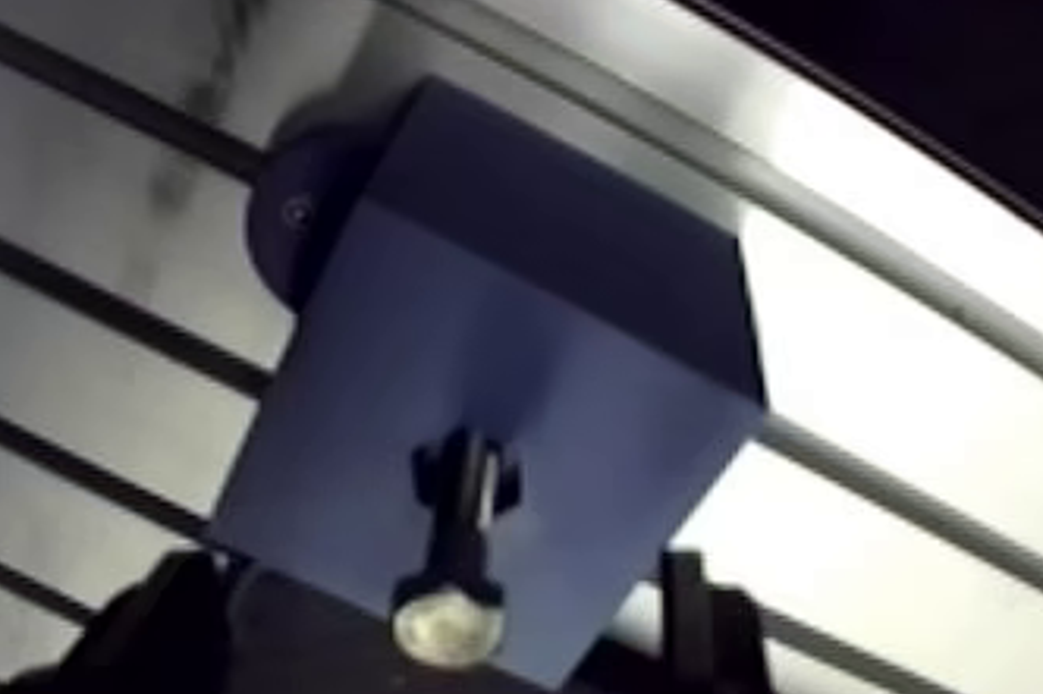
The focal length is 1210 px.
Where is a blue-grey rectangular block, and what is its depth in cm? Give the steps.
Location: (526, 306)
Edges: (305, 300), (699, 497)
Size in the image = sqrt((699 - 305)^2 + (497 - 300)^2) = 441 px
Physical size: about 7.3 cm
Distance from the camera = focal length * physical size / size in the image = 1210 * 7.3 / 441 = 20.0 cm
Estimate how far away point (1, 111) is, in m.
0.23
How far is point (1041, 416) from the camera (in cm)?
27.9
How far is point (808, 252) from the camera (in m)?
0.26
